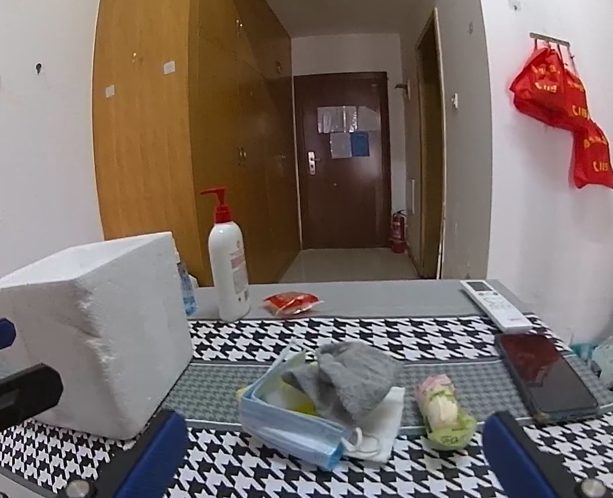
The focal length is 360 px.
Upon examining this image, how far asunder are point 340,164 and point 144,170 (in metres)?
2.66

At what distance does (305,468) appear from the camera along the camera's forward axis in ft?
0.76

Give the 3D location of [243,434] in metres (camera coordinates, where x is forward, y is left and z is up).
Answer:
(0.277, 0.058, -0.160)

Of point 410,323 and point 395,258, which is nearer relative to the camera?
point 410,323

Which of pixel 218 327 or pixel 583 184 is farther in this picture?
pixel 583 184

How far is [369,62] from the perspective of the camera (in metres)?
3.57

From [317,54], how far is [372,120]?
1.01 meters

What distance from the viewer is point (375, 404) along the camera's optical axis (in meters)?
0.25

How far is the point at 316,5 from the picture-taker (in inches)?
108.35

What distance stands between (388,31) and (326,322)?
156.38 inches

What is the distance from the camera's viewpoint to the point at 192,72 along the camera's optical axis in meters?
1.47

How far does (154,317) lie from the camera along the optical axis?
1.110 feet

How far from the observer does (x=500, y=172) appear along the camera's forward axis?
122.9cm

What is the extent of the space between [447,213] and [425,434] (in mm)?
1947

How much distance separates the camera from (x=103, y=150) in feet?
5.13

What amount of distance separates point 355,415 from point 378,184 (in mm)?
3820

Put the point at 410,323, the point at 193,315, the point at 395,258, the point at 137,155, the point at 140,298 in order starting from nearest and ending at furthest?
1. the point at 140,298
2. the point at 410,323
3. the point at 193,315
4. the point at 137,155
5. the point at 395,258

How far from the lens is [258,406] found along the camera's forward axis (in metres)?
0.25

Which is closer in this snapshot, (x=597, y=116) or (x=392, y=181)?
(x=597, y=116)

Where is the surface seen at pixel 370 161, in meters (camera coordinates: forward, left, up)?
(3.836, -0.697, 0.995)

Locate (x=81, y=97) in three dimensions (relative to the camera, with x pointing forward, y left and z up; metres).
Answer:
(1.418, 1.139, 0.820)

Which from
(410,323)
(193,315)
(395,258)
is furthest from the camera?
(395,258)

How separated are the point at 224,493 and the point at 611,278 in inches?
71.10
